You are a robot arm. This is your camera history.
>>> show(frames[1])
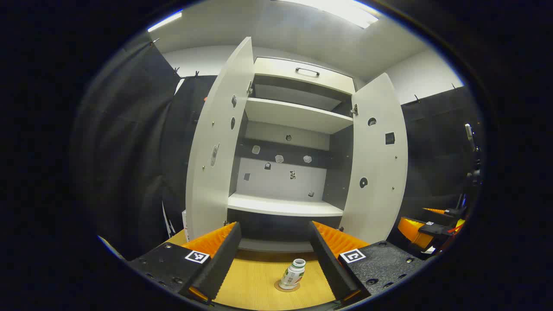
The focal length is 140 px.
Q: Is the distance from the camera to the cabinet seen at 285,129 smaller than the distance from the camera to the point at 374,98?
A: no
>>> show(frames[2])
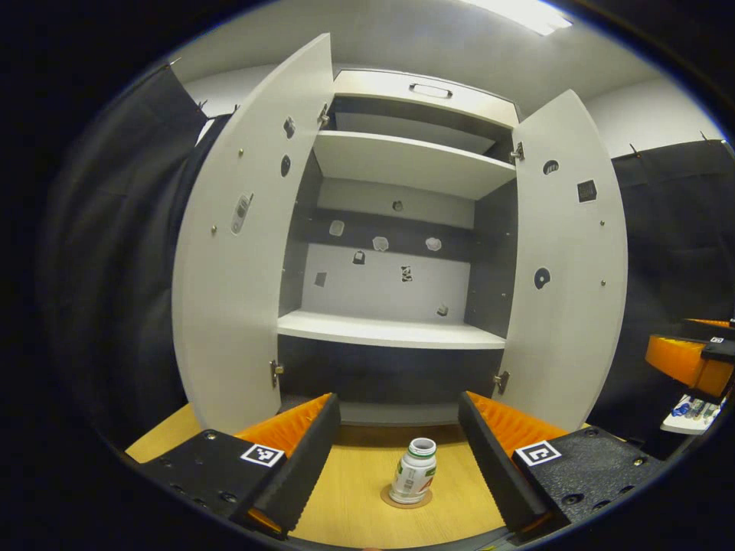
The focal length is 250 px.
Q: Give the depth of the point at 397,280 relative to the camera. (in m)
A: The point at 397,280 is at a depth of 0.729 metres.
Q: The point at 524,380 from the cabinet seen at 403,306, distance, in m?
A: The distance of the point at 524,380 from the cabinet seen at 403,306 is about 0.435 metres.
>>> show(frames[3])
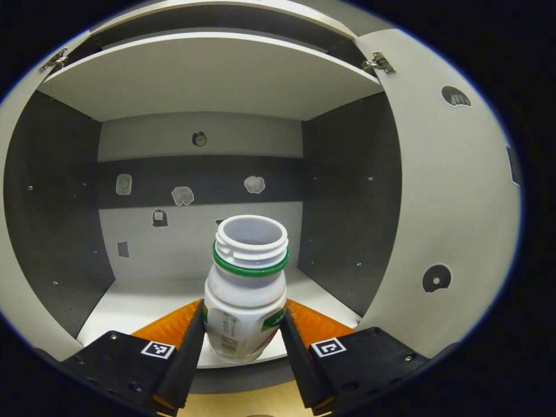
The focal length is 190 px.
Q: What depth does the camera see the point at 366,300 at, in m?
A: Seen from the camera, the point at 366,300 lies at a depth of 0.269 metres.
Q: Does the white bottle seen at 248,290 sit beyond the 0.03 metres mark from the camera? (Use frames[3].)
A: yes
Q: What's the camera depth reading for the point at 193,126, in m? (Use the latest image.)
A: Along the camera's viewing axis, the point at 193,126 is 0.342 metres out.
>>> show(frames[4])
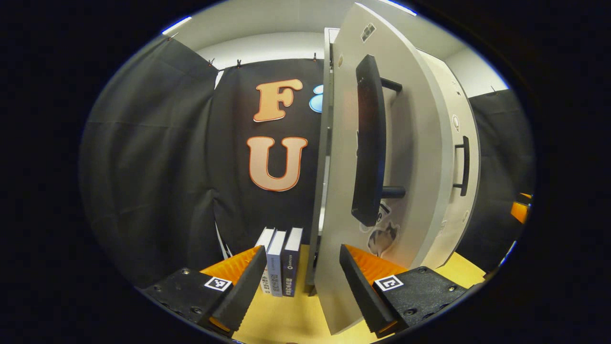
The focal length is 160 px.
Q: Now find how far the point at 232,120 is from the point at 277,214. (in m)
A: Measured in 3D, the distance from the point at 277,214 to the point at 232,120 is 0.679 metres.
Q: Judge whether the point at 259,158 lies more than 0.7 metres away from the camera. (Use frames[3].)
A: no
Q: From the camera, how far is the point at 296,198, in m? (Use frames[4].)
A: The distance between the lens and the point at 296,198 is 0.783 metres.
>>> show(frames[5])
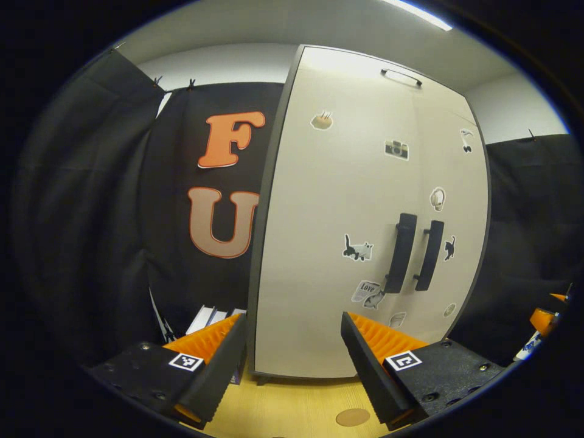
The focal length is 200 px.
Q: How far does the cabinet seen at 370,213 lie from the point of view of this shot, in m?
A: The cabinet seen at 370,213 is at a depth of 0.305 metres.
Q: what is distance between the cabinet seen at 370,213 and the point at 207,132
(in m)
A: Measured point to point, the cabinet seen at 370,213 and the point at 207,132 are 0.858 metres apart.
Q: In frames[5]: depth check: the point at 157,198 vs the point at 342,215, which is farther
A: In terms of distance to the camera, between the point at 157,198 and the point at 342,215 the larger belongs to the point at 157,198.
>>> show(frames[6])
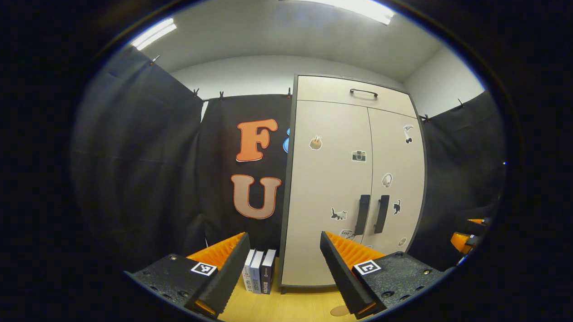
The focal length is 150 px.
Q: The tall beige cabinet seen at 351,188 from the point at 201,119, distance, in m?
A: The segment joining the tall beige cabinet seen at 351,188 and the point at 201,119 has a length of 1.181 metres.
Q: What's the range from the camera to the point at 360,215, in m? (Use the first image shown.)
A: From the lens, the point at 360,215 is about 0.389 metres away.
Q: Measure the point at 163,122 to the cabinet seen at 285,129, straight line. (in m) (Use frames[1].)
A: The direct distance between the point at 163,122 and the cabinet seen at 285,129 works out to 0.929 metres.
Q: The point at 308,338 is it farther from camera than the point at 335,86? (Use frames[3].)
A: no
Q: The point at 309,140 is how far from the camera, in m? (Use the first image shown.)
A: The camera sees the point at 309,140 at a depth of 0.801 metres.
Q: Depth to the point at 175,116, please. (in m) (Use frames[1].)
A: The point at 175,116 sits 0.850 metres from the camera.
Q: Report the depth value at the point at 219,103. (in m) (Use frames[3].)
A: Looking through the camera, the point at 219,103 is about 0.312 metres away.
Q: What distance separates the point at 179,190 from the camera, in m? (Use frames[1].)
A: The camera depth at the point at 179,190 is 0.810 metres.
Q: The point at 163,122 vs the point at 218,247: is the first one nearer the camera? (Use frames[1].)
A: no
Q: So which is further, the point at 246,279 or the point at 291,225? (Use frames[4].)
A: Checking the point at 246,279 against the point at 291,225, the farther from the camera turns out to be the point at 291,225.
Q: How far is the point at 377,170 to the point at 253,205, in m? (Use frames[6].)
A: The distance from the point at 377,170 to the point at 253,205 is 0.757 metres.
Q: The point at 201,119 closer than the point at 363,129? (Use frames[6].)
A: no
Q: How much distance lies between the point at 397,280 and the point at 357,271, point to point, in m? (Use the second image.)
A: A string stretched from the point at 397,280 to the point at 357,271 would measure 0.125 metres.
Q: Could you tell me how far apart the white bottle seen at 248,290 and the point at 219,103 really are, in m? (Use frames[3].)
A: The point at 219,103 lies at a distance from the white bottle seen at 248,290 of about 0.386 metres.
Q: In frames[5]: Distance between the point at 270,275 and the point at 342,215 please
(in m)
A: In the real scene, the point at 270,275 and the point at 342,215 are separated by 0.168 metres, point to point.
